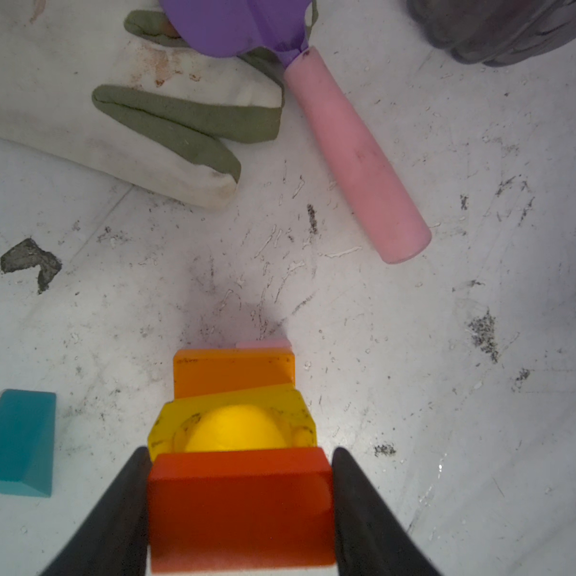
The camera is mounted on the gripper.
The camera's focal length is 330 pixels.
Please say which is closer to the gripper's fingertips: the white-and-green fabric glove at pixel (42, 94) or the teal wedge-shaped block at pixel (13, 445).
The teal wedge-shaped block
Can you tell me whether the flat red painted wood block at pixel (241, 510) or the orange block at pixel (234, 370) is closer to the gripper's fingertips?
The flat red painted wood block
